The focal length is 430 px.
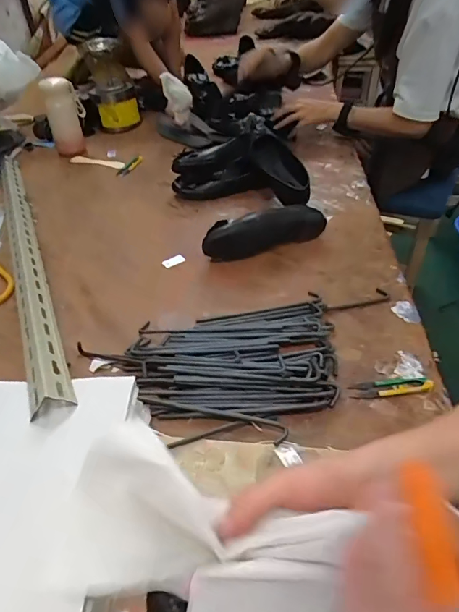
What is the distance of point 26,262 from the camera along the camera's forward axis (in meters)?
0.67

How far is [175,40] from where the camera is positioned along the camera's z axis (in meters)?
1.36

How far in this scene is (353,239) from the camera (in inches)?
32.25

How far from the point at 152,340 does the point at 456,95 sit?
0.97 meters

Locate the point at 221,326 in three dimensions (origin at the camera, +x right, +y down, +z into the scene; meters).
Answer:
(-0.012, 0.031, 0.645)

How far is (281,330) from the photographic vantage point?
62.7 centimetres

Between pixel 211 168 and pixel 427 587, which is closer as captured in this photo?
pixel 427 587

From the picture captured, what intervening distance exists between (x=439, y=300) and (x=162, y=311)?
129.3 centimetres

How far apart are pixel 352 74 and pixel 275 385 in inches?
97.11

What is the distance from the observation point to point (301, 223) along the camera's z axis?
2.555 ft

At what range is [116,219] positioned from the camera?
2.970ft

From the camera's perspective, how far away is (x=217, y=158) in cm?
93.4

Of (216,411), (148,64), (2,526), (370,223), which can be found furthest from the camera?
(148,64)

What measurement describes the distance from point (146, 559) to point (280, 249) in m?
0.59

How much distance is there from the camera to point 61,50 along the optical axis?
5.830 feet

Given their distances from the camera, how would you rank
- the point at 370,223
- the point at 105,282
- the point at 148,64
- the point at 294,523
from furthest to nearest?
the point at 148,64
the point at 370,223
the point at 105,282
the point at 294,523

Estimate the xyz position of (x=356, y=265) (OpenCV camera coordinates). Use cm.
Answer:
(22.6, -7.3, 77.3)

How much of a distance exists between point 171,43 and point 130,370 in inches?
47.83

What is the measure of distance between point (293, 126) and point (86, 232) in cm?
59.0

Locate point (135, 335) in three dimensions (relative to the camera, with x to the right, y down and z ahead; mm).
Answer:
(-147, 46, 675)

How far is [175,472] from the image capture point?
28.8 cm

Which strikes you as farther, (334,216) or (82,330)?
(334,216)

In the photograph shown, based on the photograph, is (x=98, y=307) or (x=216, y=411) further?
(x=98, y=307)
